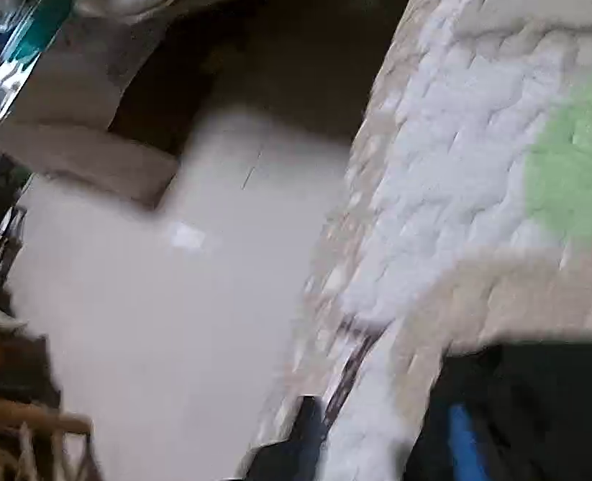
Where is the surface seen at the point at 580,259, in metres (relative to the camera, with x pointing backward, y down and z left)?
(-0.107, 0.004, -0.080)

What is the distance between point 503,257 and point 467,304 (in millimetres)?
18

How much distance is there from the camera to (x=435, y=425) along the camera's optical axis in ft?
0.357

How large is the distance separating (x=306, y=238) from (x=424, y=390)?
1.834ft

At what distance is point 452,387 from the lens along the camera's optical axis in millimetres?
113

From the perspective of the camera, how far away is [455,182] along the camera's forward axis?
0.485 ft

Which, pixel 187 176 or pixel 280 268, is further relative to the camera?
pixel 187 176

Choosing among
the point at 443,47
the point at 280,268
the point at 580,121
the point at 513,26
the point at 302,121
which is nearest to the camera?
the point at 580,121

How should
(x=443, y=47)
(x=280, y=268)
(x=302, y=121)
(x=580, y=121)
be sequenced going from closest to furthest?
1. (x=580, y=121)
2. (x=443, y=47)
3. (x=280, y=268)
4. (x=302, y=121)

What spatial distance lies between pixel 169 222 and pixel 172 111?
28.2 cm

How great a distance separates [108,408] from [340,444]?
37.38 inches

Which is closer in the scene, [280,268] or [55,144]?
[280,268]

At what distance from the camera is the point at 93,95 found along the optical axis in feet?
2.940

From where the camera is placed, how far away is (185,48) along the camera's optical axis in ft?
3.252

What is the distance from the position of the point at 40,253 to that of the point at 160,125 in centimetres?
102.2

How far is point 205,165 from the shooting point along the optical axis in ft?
3.143

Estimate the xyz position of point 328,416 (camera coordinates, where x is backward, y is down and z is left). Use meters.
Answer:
(-0.154, 0.064, -0.010)

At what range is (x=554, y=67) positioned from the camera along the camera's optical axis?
13.4cm

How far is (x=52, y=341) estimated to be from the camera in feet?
4.172

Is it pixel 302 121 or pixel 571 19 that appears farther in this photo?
pixel 302 121

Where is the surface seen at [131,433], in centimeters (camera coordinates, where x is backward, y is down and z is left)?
(-83.2, 38.8, 36.8)

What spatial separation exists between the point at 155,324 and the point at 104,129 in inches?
18.12

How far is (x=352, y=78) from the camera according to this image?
2.479ft
